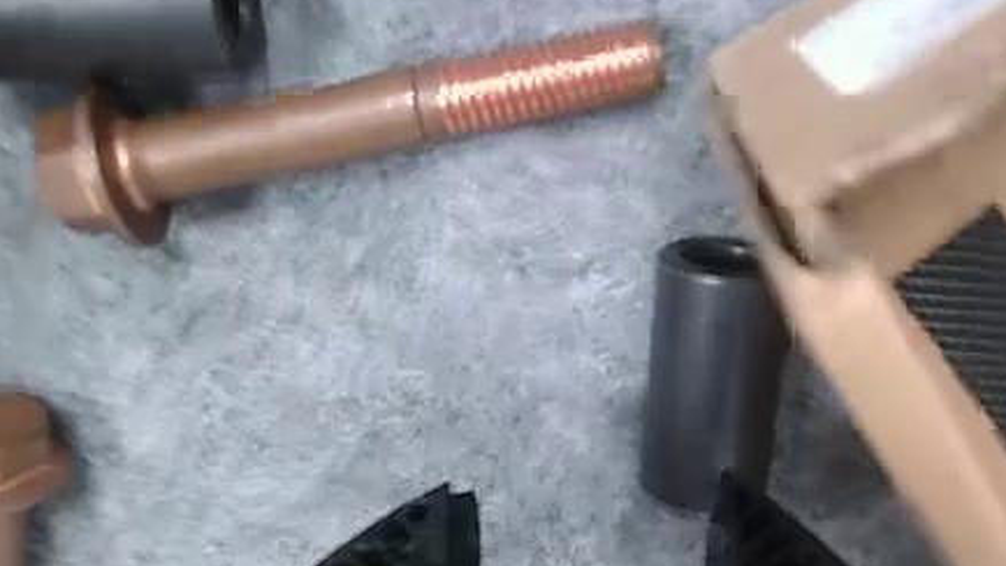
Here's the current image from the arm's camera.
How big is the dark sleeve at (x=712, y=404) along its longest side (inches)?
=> It's about 1.4in long.
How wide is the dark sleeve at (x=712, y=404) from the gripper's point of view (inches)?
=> 0.7in, roughly.
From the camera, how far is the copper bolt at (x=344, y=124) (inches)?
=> Looks like 4.9in.
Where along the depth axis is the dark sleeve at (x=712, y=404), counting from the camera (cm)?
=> Approximately 13.2cm.
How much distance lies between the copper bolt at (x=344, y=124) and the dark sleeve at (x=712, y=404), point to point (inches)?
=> Straight line: 2.2in.
